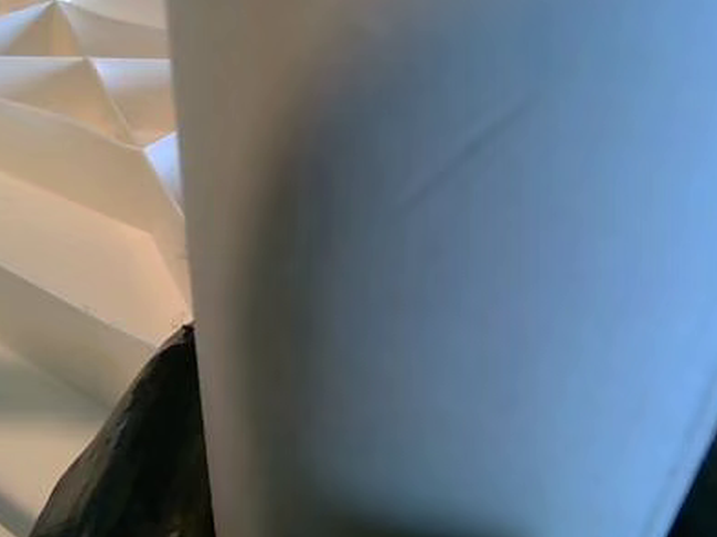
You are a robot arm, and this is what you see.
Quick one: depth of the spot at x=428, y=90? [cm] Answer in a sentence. The spot at x=428, y=90 has a depth from the camera of 4.6 cm.
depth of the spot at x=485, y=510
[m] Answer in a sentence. Relative to the camera, the spot at x=485, y=510 sits at a depth of 0.054 m.
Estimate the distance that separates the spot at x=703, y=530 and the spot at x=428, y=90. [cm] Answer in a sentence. The distance separating the spot at x=703, y=530 and the spot at x=428, y=90 is roughly 4.2 cm.
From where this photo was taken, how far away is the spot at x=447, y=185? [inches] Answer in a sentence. Measured from the camera, the spot at x=447, y=185 is 1.9 in away.
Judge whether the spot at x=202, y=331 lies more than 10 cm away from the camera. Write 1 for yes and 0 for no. 0
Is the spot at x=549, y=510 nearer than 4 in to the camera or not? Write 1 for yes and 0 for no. 1
